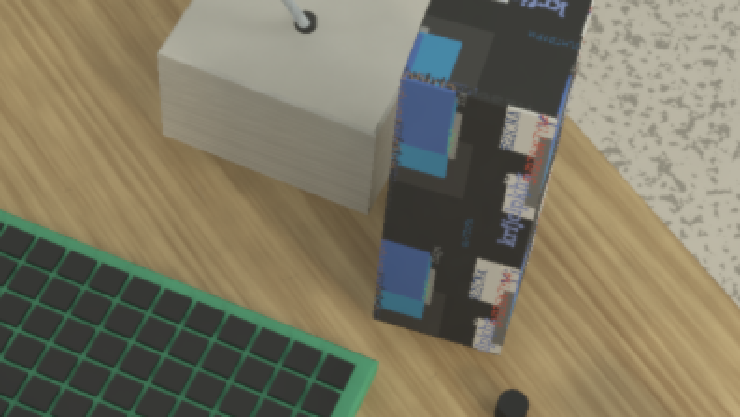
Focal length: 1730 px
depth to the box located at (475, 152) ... 31.2 inches
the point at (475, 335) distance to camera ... 36.2 inches
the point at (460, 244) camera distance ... 33.7 inches
